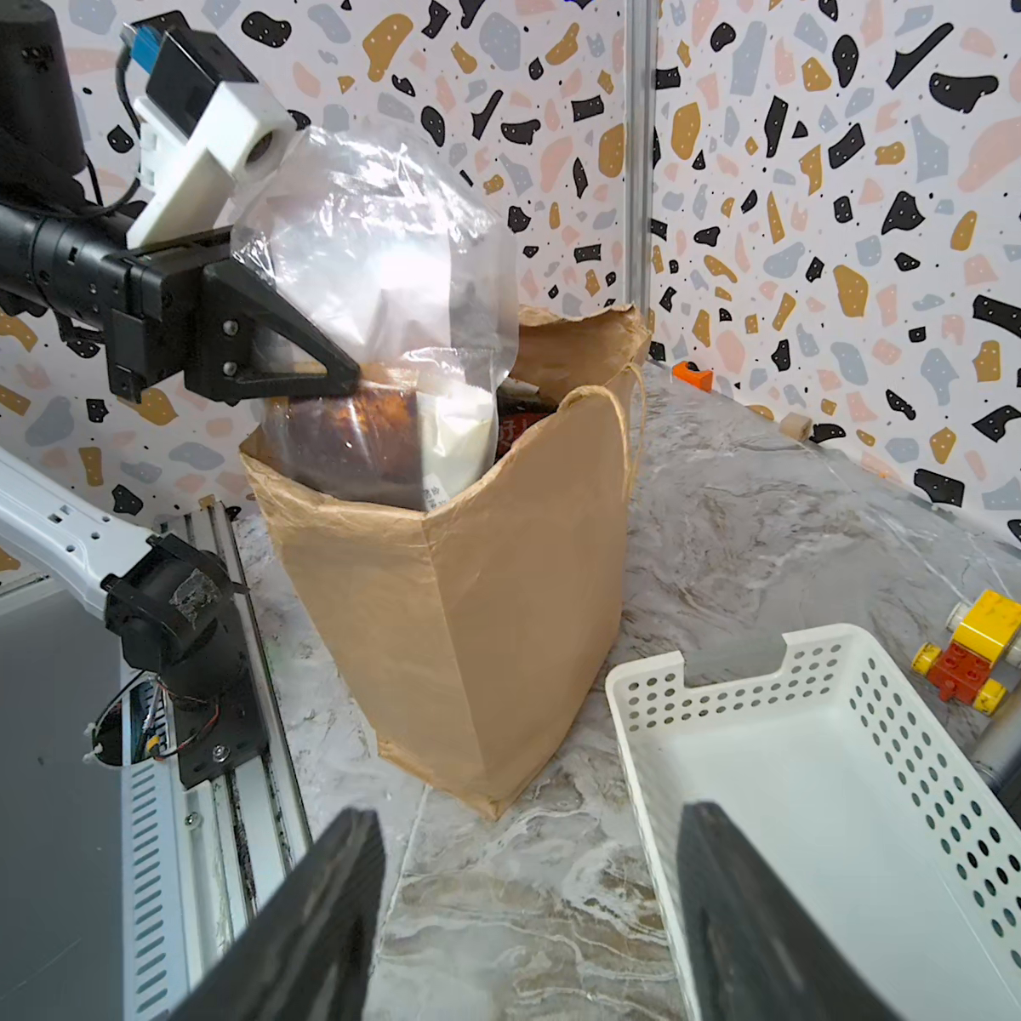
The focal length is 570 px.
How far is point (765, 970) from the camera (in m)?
0.06
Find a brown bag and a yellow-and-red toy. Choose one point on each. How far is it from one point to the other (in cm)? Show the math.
Brown bag: at (467, 601), depth ≈ 32.4 cm
Yellow-and-red toy: at (983, 625), depth ≈ 45.5 cm
Difference across the image ≈ 39.9 cm
Depth difference = 45.5 - 32.4 = 13.1 cm
Straight-line distance = √(difference across the image² + depth difference²) = √(39.9² + 13.1²) = 42.0 cm
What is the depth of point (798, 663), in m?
0.44
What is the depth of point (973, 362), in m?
0.60
